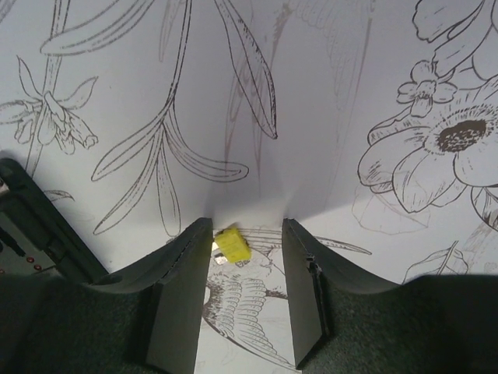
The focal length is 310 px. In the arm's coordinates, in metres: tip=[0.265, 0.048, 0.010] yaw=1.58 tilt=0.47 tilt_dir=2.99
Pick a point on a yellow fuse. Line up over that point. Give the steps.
Yellow fuse: at (229, 239)
Spot straight below the gripper: (239, 220)
Error right in the picture ≈ -0.005 m
Error up in the picture ≈ -0.010 m
Picture right, in the arm's axes = (cos(yaw), sin(yaw)) = (cos(1.58), sin(1.58)) = (-0.009, 1.000)
Picture up, in the arm's axes = (-sin(yaw), cos(yaw)) = (-1.000, -0.009)
Move = error right × picture right + error up × picture up = -0.005 × (-0.009, 1.000) + (-0.010) × (-1.000, -0.009) = (0.010, -0.005) m
Target = tip + move = (0.265, 0.048) + (0.010, -0.005) = (0.275, 0.043) m
Distance to move = √(0.010² + (-0.005)²) = 0.011 m
Lined up before moving (within 0.02 m)? 0.011 < 0.02, so yes
